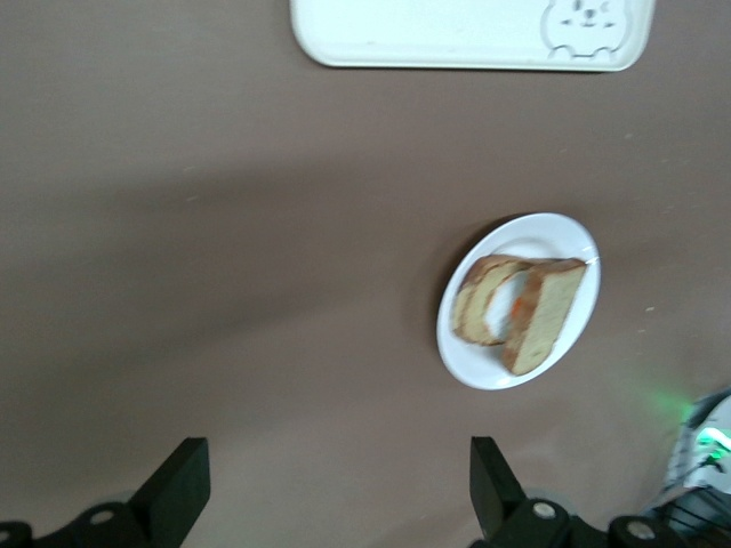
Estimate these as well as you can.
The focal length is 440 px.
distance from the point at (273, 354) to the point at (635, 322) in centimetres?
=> 53.5 cm
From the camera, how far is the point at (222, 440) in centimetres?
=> 46.7 cm
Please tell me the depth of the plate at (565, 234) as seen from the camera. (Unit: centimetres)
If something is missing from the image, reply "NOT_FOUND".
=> 50.8 cm
